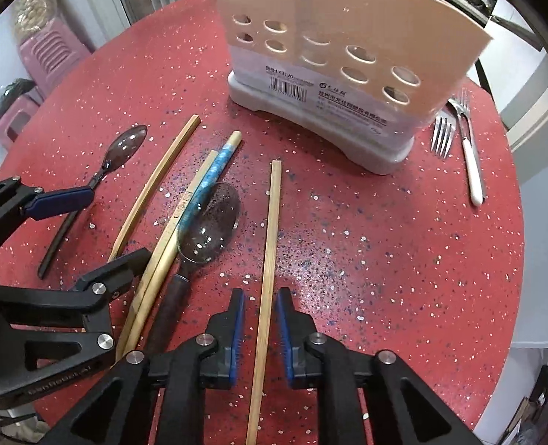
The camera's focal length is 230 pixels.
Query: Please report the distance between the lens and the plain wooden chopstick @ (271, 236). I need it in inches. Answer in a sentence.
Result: In camera coordinates, the plain wooden chopstick @ (271, 236) has a depth of 5.5 in.
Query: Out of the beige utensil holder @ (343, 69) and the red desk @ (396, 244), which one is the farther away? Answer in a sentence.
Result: Of the two, the beige utensil holder @ (343, 69) and the red desk @ (396, 244), the farther is the red desk.
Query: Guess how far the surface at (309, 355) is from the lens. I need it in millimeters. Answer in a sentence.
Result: From the viewpoint of this photo, the surface at (309, 355) is 73 mm away.
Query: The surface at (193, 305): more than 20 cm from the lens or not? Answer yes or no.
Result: no
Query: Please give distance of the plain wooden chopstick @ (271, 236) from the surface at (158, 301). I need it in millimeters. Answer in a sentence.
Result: The segment joining the plain wooden chopstick @ (271, 236) and the surface at (158, 301) has a length of 84 mm.
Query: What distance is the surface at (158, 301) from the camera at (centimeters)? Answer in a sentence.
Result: Relative to the camera, the surface at (158, 301) sits at a depth of 12.7 cm.
